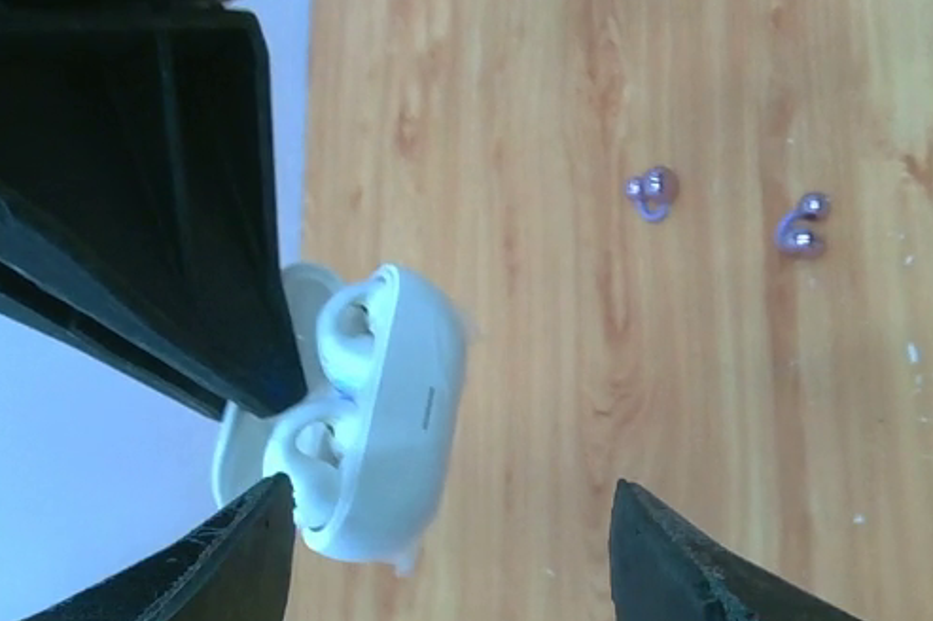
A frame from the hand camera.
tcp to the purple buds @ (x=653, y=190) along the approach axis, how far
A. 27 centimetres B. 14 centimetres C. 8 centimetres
A
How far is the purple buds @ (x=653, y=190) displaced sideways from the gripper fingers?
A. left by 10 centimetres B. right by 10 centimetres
B
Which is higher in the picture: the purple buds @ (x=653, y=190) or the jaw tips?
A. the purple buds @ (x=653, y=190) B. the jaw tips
A
